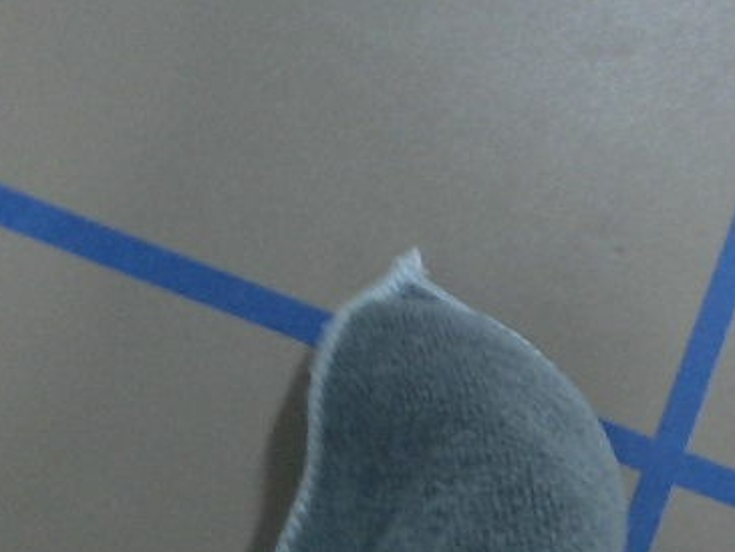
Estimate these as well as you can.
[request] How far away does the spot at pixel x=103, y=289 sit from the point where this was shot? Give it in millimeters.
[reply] roughly 256 mm
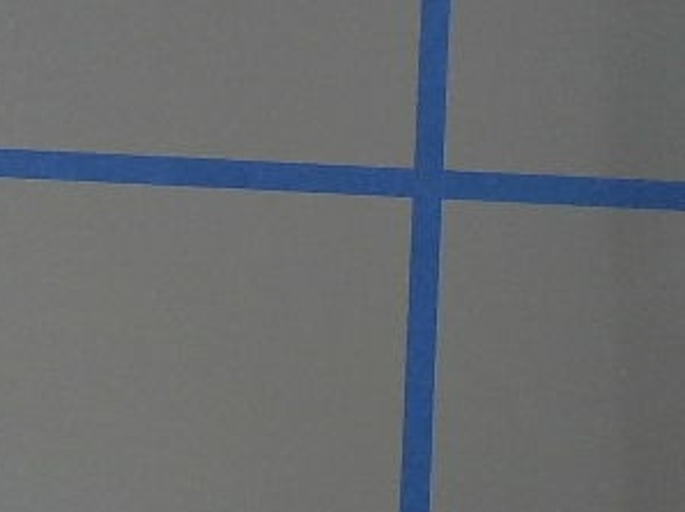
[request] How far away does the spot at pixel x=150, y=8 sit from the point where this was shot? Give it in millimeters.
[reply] roughly 366 mm
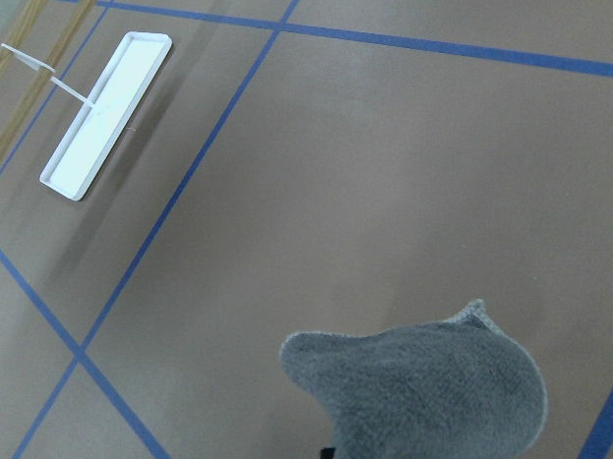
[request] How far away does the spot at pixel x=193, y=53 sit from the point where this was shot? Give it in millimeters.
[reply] roughly 553 mm
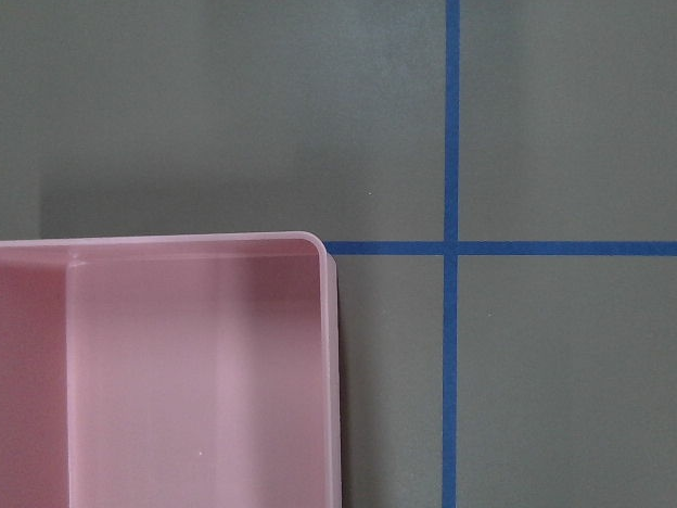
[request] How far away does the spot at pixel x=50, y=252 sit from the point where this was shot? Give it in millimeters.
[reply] roughly 347 mm
